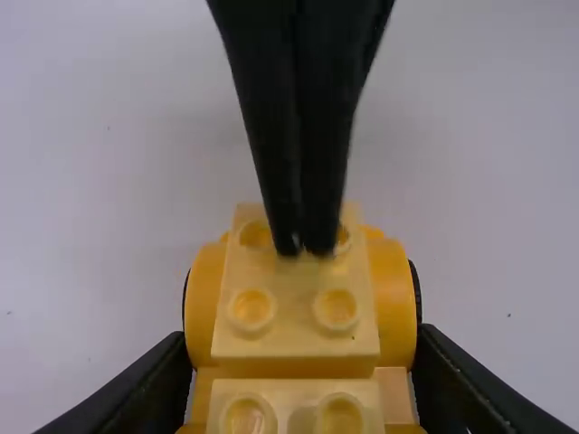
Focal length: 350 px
From the fingertips, the distance to the yellow block at (296, 316) comes to 1.3 inches.
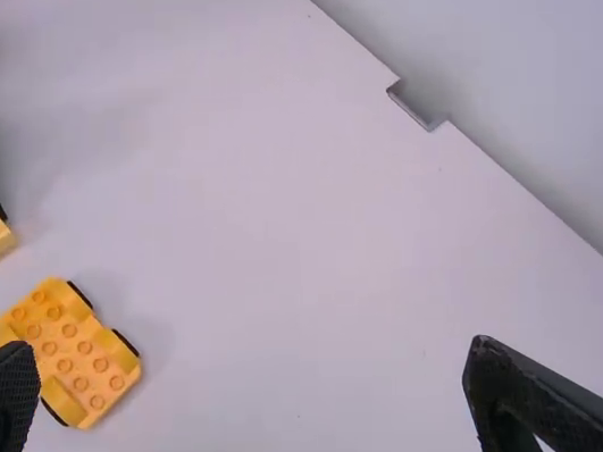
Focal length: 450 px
From the fingertips, the distance to the paler yellow studded block at (88, 362) comes to 9.0 inches.
